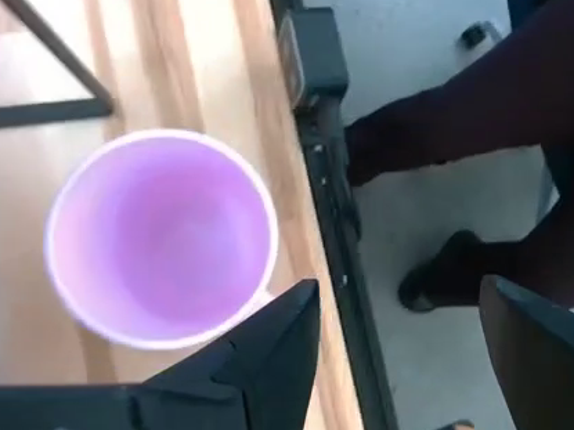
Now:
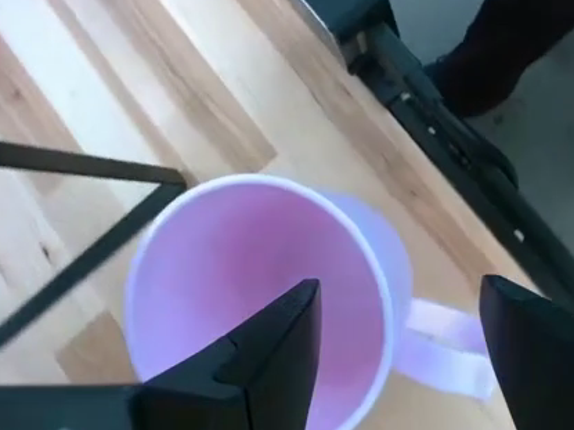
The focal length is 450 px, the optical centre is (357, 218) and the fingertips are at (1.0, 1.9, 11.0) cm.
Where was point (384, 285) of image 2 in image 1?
[267, 275]
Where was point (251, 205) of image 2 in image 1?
[196, 164]
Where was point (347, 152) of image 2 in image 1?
[259, 162]
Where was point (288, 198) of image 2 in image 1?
[229, 172]
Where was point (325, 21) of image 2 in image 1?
[305, 76]
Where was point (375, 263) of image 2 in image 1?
[272, 256]
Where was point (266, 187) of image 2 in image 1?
[219, 155]
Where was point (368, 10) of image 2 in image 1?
[334, 85]
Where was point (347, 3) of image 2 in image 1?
[325, 74]
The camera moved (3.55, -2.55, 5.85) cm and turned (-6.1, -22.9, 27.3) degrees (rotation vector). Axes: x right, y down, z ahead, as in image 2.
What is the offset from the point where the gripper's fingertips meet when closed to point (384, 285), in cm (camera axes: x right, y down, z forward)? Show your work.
In image 1: (267, 275)
Lens distortion: small
Without the rotation = (267, 275) rotated by (6.1, 22.9, -27.3) degrees = (468, 220)
Shift in x = 468 - 384 = 84 px
Pixels from centre = 468 - 357 = 111 px
Depth = (focal length × move right - pixels from centre × move ahead) / shift = (450 × 3.55 - 111 × 5.85) / 84 = (1597.5 - 649.35) / 84 = 948.15 / 84 = 11.3 cm
Right of the camera = (x - centre x) × depth / focal length = (384 - 357) × 11.3 / 450 = 0.7 cm
Down from the camera = (y - centre y) × depth / focal length = (285 - 218) × 11.3 / 450 = 1.7 cm
Offset = (right, down, depth) - fingertips = (0.7, 1.7, 11.3) - (1.0, 1.9, 11.0) = (-0.3, -0.2, 0.3) cm
Is that point where the fingertips would close? yes
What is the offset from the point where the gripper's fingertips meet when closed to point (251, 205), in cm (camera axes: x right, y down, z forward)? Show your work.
In image 1: (196, 164)
Lens distortion: small
Without the rotation = (196, 164) rotated by (6.1, 22.9, -27.3) degrees = (358, 156)
Shift in x = 358 - 251 = 107 px
Pixels from centre = 358 - 357 = 1 px
Depth = (focal length × move right - pixels from centre × move ahead) / shift = (450 × 3.55 - 1 × 5.85) / 107 = (1597.5 - 5.85) / 107 = 1591.65 / 107 = 14.9 cm
Right of the camera = (x - centre x) × depth / focal length = (251 - 357) × 14.9 / 450 = -3.5 cm
Down from the camera = (y - centre y) × depth / focal length = (205 - 218) × 14.9 / 450 = -0.4 cm
Offset = (right, down, depth) - fingertips = (-3.5, -0.4, 14.9) - (1.0, 1.9, 11.0) = (-4.5, -2.3, 3.9) cm
Is that point where the fingertips would close? no
